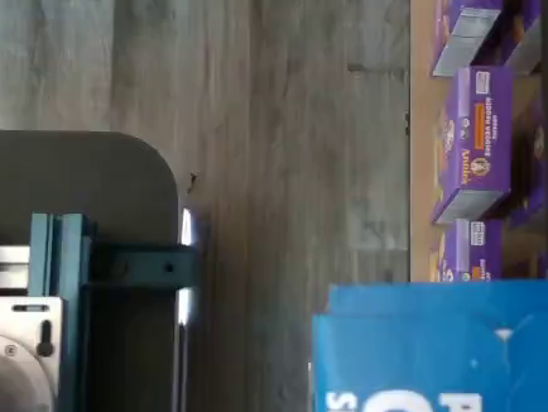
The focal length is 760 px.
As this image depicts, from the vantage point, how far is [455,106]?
834 millimetres

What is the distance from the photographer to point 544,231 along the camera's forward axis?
96.5cm

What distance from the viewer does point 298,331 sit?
1.037 m

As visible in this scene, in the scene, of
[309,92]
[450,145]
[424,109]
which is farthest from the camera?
[309,92]

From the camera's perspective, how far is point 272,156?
109.6 cm

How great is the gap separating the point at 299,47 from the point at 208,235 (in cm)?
30.7

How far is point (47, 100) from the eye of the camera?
1129mm

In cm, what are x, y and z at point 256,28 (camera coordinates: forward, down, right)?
(113.9, -25.8, -2.4)

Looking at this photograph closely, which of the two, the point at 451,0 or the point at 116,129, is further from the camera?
the point at 116,129

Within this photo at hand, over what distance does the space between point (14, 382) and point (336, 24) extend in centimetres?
72.6

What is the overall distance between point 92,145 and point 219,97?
1.284 ft

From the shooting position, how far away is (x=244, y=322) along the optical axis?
1.044 m

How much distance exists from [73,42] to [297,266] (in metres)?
0.461

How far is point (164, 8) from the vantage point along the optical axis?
115.3 cm

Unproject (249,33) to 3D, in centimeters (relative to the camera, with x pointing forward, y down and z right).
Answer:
(113.8, -25.1, -3.5)

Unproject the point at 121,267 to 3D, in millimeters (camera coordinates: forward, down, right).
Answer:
(703, 56, -138)

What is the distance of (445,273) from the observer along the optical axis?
839mm

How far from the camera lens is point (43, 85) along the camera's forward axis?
3.723 ft

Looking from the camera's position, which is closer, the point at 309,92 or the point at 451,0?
the point at 451,0

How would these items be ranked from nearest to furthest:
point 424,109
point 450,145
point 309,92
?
point 450,145
point 424,109
point 309,92

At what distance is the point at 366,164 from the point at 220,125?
21.8 cm

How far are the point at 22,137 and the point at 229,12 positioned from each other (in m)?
0.481

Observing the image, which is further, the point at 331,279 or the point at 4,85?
the point at 4,85
